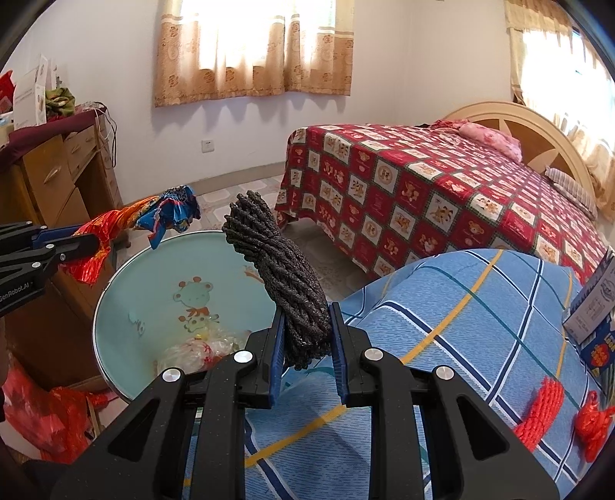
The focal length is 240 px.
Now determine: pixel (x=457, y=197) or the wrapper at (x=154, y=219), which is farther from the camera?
Pixel (x=457, y=197).
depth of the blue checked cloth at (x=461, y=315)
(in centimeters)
~17.6 centimeters.
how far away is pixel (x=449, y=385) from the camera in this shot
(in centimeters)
~5.5 centimeters.
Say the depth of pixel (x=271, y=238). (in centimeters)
~14.4 centimeters.
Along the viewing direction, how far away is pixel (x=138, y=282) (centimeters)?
~24.2 centimeters.
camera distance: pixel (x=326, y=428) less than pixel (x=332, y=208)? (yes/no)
Yes.
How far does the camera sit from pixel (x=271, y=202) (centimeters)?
~154.2 centimeters.
